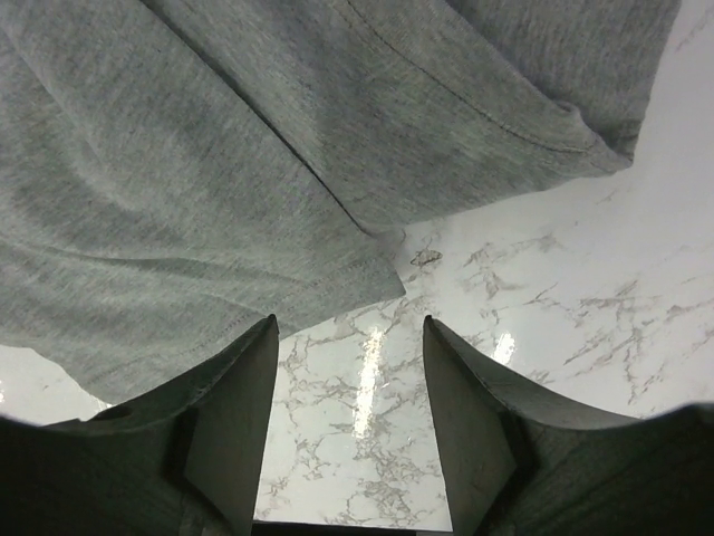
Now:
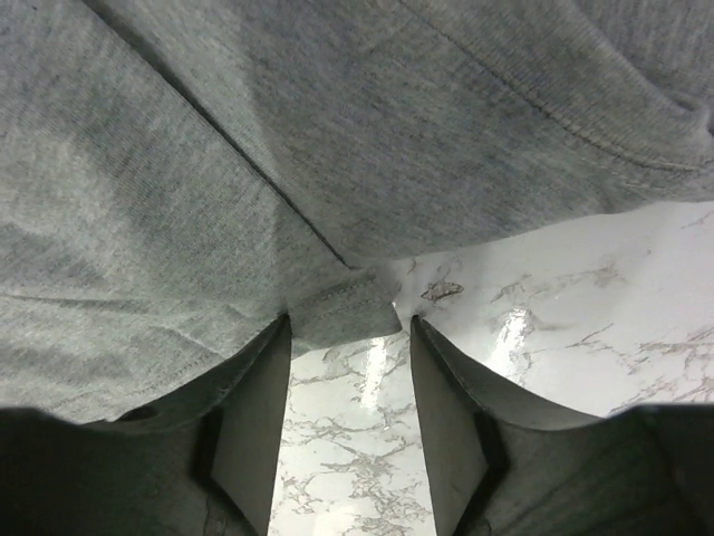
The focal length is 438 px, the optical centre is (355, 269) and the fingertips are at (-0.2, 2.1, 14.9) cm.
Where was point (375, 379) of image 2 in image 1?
[376, 337]
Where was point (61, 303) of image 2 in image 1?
[142, 265]
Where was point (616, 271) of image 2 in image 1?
[554, 239]
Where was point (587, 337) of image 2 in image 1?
[539, 295]
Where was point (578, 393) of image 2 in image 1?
[538, 345]
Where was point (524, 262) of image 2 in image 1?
[486, 232]
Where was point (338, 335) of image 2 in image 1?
[357, 300]
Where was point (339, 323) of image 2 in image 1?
[357, 291]
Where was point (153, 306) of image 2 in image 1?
[209, 270]
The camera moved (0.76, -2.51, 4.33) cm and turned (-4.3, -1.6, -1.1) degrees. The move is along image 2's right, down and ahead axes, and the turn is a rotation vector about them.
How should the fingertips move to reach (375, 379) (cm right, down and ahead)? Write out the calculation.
In image 1: (376, 337)
Lens distortion: small
Corrected for the turn = (376, 337) rotated by (4.3, 1.6, 1.1) degrees = (387, 304)
Parallax in y = 304 − 379 = -75 px
Pixels from centre = 304 − 269 = 35 px
Depth = (focal length × move down − pixels from centre × move ahead) / parallax = (438 × (-2.51) − 35 × 4.33) / (-75) = (-1099.38 − 151.55) / (-75) = -1250.93 / (-75) = 16.7 cm
Right of the camera = (x − centre x) × depth / focal length = (375 − 355) × 16.7 / 438 = 0.8 cm
Down from the camera = (y − centre y) × depth / focal length = (379 − 269) × 16.7 / 438 = 4.2 cm
Offset = (right, down, depth) − fingertips = (0.8, 4.2, 16.7) − (-0.2, 2.1, 14.9) = (1.0, 2.1, 1.8) cm
Between the fingers? no
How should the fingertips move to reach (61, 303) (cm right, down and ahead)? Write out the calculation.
In image 1: (142, 265)
Lens distortion: small
Corrected for the turn = (142, 265) rotated by (4.3, 1.6, 1.1) degrees = (157, 228)
Parallax in x = 157 − 61 = 96 px
Pixels from centre = 157 − 355 = -198 px
Depth = (focal length × move right − pixels from centre × move ahead) / parallax = (438 × 0.76 − (-198) × 4.33) / 96 = (332.88 − (-857.34)) / 96 = 1190.22 / 96 = 12.4 cm
Right of the camera = (x − centre x) × depth / focal length = (61 − 355) × 12.4 / 438 = -8.3 cm
Down from the camera = (y − centre y) × depth / focal length = (303 − 269) × 12.4 / 438 = 1.0 cm
Offset = (right, down, depth) − fingertips = (-8.3, 1.0, 12.4) − (-0.2, 2.1, 14.9) = (-8.1, -1.1, -2.5) cm
Between the fingers? no
